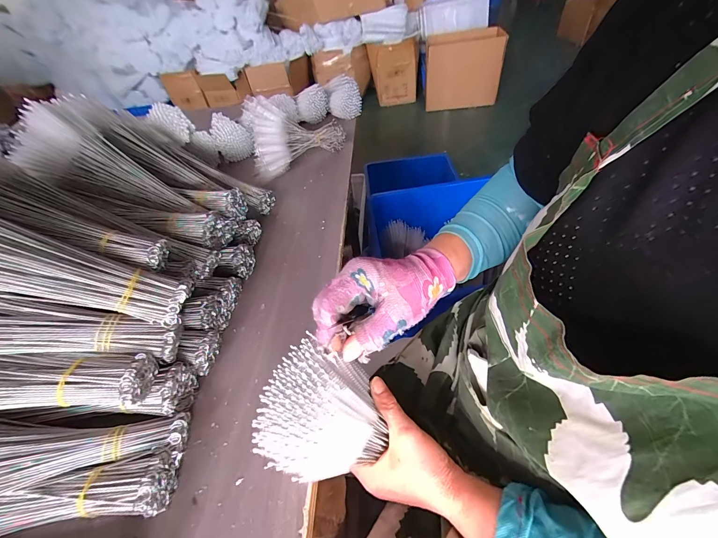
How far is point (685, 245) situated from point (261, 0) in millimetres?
2853

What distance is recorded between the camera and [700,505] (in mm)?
133

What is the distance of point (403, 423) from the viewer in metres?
0.289

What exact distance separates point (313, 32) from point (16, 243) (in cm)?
248.4

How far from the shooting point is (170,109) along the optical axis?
0.636 meters

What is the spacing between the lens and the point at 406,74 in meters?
2.286

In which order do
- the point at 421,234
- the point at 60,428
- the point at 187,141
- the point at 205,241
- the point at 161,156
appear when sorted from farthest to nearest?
the point at 421,234 → the point at 187,141 → the point at 161,156 → the point at 205,241 → the point at 60,428

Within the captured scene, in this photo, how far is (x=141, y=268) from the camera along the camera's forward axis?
32.9 cm

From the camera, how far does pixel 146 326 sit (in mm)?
316

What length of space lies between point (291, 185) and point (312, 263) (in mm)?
250

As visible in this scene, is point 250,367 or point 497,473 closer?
point 497,473

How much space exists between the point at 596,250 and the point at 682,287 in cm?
4.7

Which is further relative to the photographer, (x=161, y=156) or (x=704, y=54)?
(x=161, y=156)

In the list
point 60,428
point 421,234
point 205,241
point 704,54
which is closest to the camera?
point 704,54

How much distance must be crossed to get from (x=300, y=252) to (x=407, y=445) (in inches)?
12.71

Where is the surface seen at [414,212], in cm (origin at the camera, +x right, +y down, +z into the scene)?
(16.6, -16.7, 92.7)

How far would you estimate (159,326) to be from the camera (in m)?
0.319

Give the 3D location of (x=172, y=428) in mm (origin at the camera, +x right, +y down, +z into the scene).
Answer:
(-178, 153, 299)

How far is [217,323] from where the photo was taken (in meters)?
0.390

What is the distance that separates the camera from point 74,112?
0.462m

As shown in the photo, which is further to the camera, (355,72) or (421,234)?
(355,72)

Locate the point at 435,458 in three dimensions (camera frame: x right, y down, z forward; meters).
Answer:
(0.069, 0.168, 0.278)

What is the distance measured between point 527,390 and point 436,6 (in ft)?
8.852
